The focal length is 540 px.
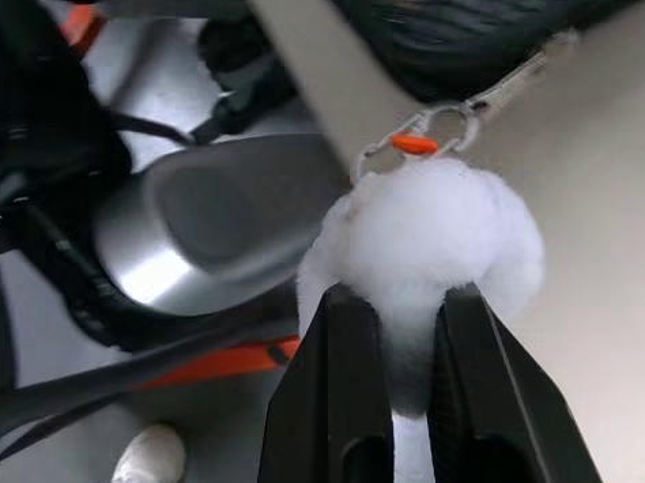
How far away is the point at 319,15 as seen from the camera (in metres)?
0.17

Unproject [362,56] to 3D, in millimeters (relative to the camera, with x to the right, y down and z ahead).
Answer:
(13, -58, 167)

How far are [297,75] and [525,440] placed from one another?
0.14 meters

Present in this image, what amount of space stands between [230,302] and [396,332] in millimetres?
223

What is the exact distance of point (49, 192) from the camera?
273 millimetres

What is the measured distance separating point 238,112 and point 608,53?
0.85 metres

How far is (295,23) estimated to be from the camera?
17.1cm

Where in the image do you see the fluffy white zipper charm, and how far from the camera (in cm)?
(421, 238), 8.2 cm

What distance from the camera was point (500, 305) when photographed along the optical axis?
9.7 centimetres

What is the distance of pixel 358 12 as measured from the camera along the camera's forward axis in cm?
15.8

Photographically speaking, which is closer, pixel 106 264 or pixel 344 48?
pixel 344 48

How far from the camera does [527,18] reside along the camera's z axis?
145mm

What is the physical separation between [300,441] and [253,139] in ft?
0.99

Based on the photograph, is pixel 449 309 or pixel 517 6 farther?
pixel 517 6

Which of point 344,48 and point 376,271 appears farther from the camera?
point 344,48

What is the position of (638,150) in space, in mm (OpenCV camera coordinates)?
(96, -28, 160)

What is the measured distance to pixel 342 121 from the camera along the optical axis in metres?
0.17

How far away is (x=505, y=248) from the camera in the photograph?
94 mm
